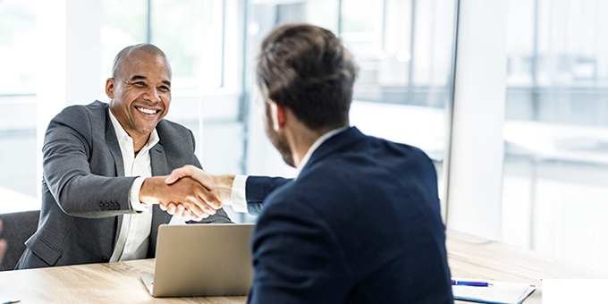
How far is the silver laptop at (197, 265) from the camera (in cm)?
301.6
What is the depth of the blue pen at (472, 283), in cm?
314.4
